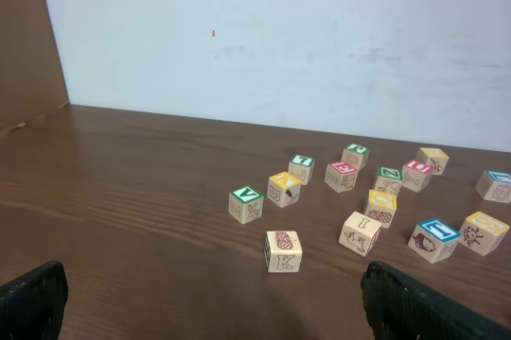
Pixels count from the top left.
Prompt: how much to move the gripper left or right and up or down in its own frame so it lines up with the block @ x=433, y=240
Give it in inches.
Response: Right by 8.8 inches, then down by 4.9 inches

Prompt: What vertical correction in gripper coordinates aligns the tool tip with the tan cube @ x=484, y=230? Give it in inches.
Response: Down by 4.8 inches

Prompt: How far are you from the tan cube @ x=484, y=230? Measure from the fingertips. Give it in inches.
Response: Approximately 14.1 inches

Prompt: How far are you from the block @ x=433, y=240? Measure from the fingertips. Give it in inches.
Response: Approximately 12.2 inches

